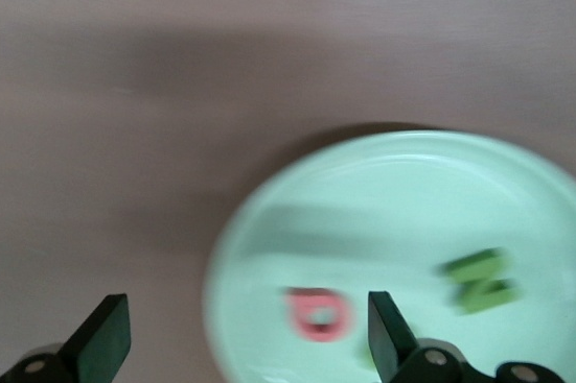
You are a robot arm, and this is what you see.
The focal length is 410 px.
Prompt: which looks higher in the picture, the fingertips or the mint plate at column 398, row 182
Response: The mint plate at column 398, row 182 is higher in the picture.

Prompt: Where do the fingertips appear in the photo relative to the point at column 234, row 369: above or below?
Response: In the photo, the fingertips are above the point at column 234, row 369.

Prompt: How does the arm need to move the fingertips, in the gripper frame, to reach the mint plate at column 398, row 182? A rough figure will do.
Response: I'd say 0.07 m right, 0.04 m up and 0.04 m forward.

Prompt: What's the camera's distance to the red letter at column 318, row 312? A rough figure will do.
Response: Estimated at 0.23 m.

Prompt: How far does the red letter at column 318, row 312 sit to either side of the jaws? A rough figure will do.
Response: It's 0.04 m right.

